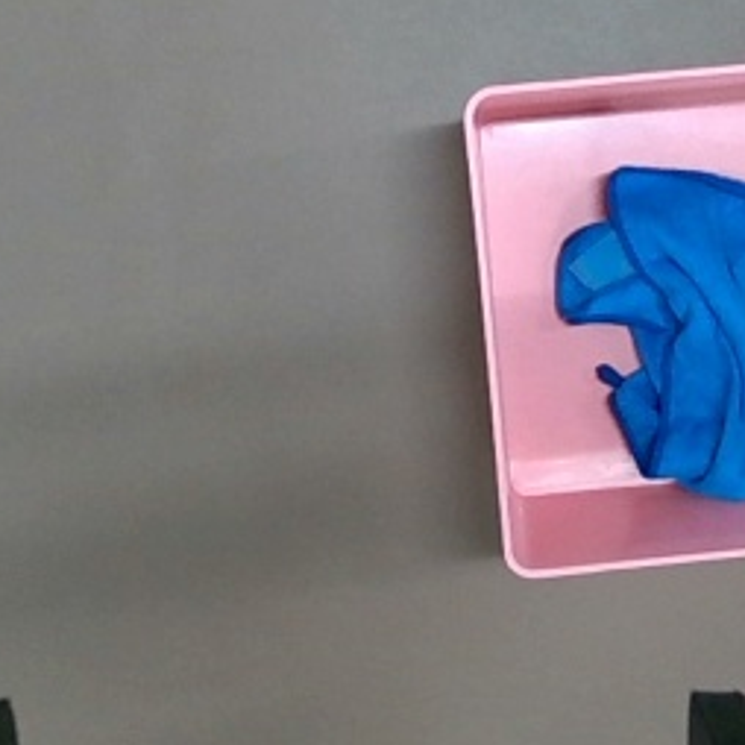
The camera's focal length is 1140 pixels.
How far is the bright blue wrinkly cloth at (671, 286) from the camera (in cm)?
61.9
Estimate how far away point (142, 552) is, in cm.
66.1
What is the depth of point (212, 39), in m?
0.62
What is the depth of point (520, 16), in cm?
62.1
